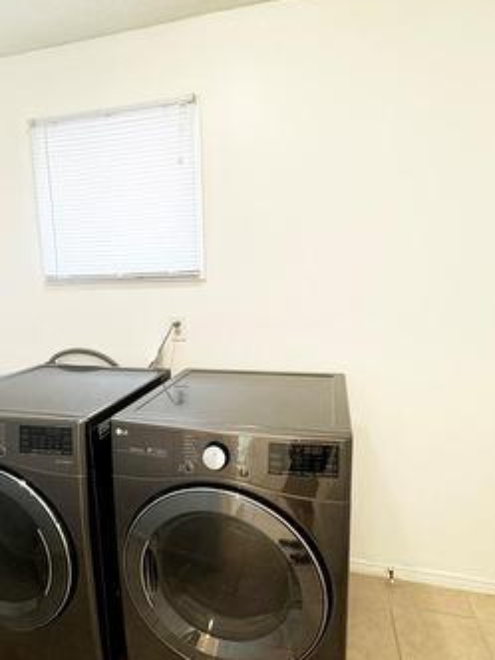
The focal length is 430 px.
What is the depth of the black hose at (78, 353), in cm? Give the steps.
Endpoints: (46, 361), (118, 364)
True size ≈ 33.3 cm
Apparent size = √((118 − 46)² + (364 − 361)²) = 72 px
Distance = focal length × true size ÷ apparent size = 430 × 33.3 ÷ 72 = 198.9 cm
